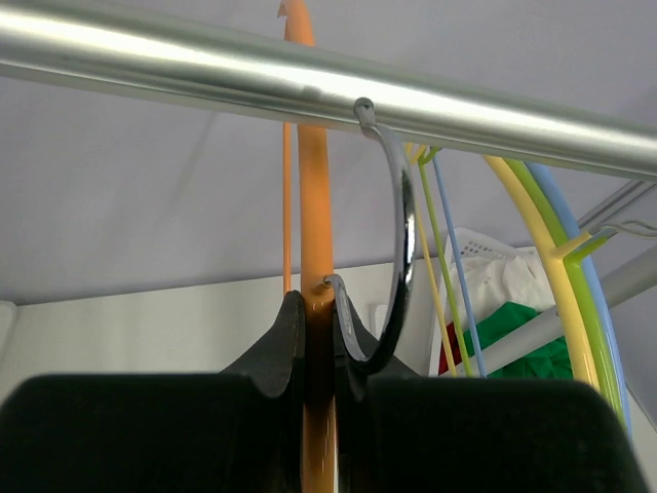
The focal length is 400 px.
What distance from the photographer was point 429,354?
0.611 metres

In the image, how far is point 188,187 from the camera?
1.488ft

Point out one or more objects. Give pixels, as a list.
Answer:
- orange hanger (311,186)

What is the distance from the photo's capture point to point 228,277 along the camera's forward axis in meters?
0.662

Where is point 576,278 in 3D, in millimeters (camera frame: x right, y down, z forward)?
(126, 15, 204)

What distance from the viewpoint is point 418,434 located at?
31 millimetres

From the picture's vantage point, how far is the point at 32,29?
83 mm

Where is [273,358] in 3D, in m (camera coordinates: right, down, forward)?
(-0.012, 0.023, 0.084)

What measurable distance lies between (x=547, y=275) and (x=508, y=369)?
0.413 m

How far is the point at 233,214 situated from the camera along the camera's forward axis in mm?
519

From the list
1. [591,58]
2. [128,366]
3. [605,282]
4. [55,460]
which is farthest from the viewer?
[128,366]

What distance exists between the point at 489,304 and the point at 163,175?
0.493m

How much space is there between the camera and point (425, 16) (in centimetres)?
35.3

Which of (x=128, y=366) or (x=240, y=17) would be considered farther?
(x=128, y=366)

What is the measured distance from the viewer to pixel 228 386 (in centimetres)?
3.5

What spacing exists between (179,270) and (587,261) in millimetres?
535

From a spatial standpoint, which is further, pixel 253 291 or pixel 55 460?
pixel 253 291

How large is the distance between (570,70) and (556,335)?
33.9 cm
